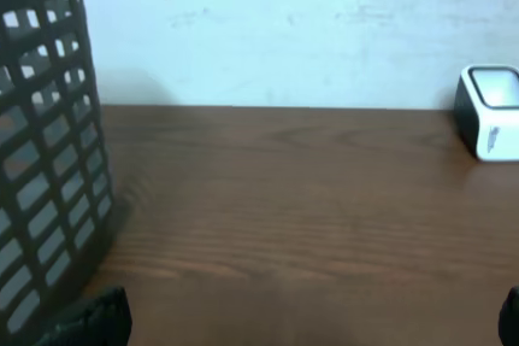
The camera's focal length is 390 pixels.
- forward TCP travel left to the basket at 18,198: 124 millimeters.
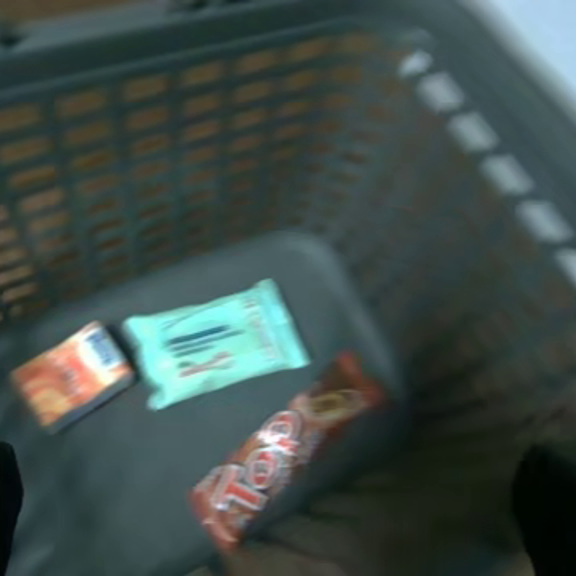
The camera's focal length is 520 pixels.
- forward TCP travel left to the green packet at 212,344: 293 millimeters.
